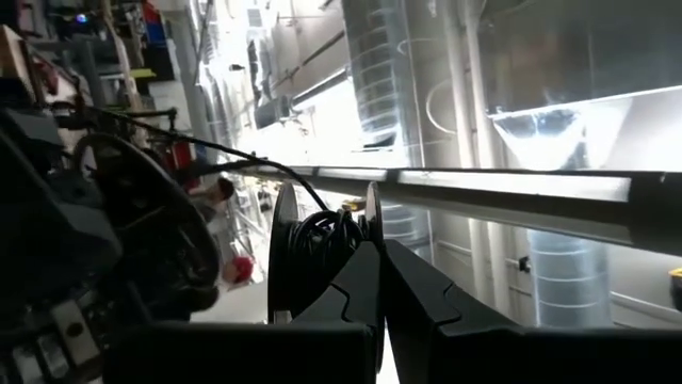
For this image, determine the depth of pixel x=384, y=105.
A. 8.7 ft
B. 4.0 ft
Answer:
A
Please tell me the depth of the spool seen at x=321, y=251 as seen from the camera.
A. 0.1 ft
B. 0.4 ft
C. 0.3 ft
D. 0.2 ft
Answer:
B
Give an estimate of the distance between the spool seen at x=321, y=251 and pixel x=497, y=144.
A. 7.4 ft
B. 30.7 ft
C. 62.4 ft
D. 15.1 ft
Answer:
A
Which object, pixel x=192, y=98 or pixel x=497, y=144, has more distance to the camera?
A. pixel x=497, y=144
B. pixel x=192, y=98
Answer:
B
